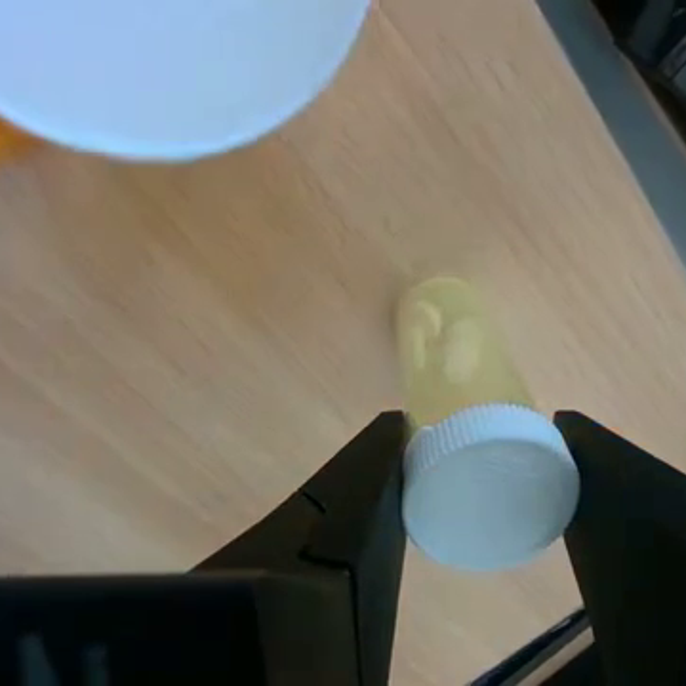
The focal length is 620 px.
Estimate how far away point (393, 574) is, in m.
0.087
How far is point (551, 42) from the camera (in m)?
0.125
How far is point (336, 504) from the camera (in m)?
0.072
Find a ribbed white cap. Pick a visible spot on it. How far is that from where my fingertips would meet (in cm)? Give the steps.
Where the fingertips would meet: pixel (495, 447), depth ~ 10.9 cm
Ribbed white cap: pixel (492, 477), depth ~ 8.7 cm
Forward = object depth - fingertip depth = 8.7 - 10.9 = -2.2 cm
Right of the fingertips ~ -0.3 cm
Down from the fingertips ~ 0.0 cm
Straight-line distance = sqrt(forward**2 + right**2 + down**2) = sqrt((-2.2)**2 + (-0.3)**2 + 0.0**2) = 2.2 cm
